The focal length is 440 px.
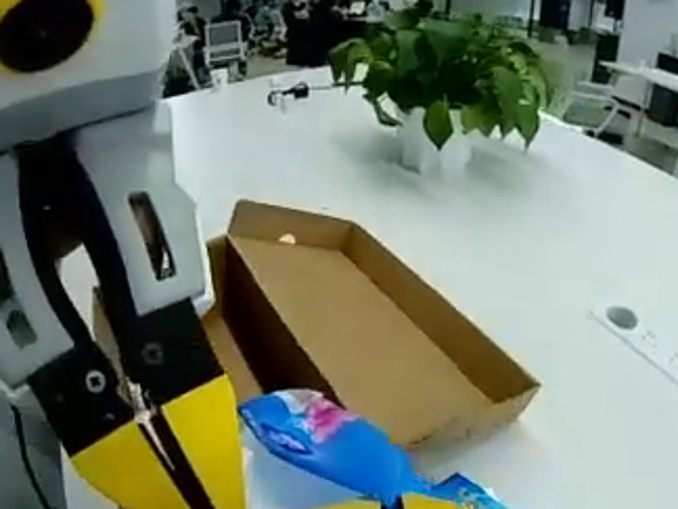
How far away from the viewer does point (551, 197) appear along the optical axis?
26.98 inches

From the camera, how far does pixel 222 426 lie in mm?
107

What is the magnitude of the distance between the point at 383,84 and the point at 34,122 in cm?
64.2

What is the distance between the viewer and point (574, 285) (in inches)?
19.14

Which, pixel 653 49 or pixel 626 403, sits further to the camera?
pixel 653 49

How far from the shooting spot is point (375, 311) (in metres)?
0.421

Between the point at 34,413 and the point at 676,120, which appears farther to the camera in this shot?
the point at 676,120

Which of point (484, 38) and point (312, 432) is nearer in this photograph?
point (312, 432)

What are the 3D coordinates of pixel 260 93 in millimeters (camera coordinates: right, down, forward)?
(-282, -564, 1457)

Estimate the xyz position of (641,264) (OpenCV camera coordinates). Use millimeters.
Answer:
(420, 5, 514)

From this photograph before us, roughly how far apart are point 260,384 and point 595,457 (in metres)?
0.306

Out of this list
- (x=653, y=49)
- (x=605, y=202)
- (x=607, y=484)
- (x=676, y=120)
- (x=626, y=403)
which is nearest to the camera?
(x=607, y=484)

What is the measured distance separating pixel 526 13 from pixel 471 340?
6.462m

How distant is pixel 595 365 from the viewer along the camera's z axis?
378 millimetres

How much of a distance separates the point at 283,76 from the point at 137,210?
1723mm

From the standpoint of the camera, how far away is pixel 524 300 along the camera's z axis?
1.538ft

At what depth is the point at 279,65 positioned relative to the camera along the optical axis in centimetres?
488.3

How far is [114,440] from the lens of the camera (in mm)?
92

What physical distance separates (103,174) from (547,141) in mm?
1021

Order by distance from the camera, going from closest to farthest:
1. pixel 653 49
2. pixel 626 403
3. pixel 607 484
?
pixel 607 484 → pixel 626 403 → pixel 653 49

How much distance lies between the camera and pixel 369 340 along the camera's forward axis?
1.180ft

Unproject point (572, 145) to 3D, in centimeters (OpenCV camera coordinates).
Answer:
(53.6, -27.0, 91.1)

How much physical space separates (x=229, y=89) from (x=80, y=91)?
64.78 inches
